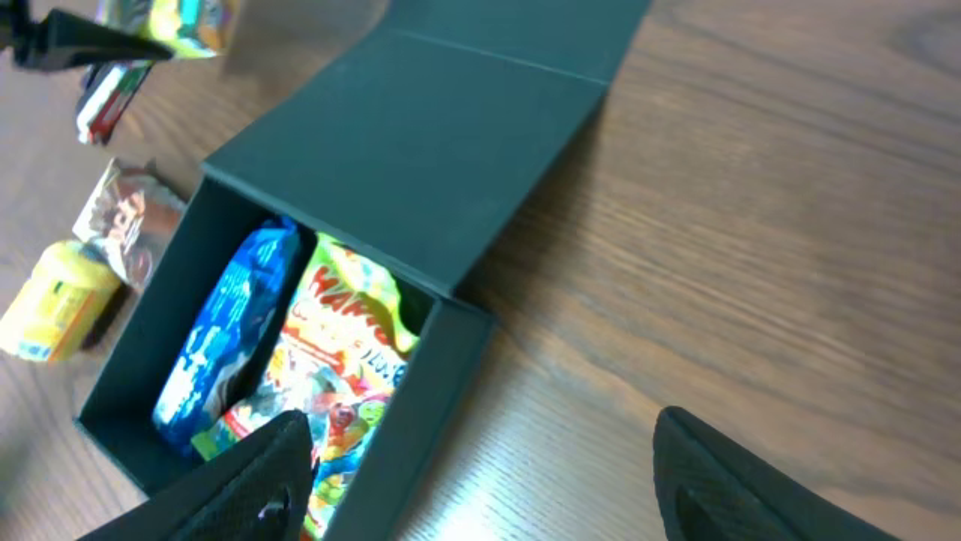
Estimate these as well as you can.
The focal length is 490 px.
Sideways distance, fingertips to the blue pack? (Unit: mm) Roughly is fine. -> left: 165
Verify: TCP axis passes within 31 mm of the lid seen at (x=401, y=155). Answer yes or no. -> no
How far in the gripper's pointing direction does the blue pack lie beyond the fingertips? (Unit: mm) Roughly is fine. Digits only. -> 212
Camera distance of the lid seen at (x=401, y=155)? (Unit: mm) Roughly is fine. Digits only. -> 296
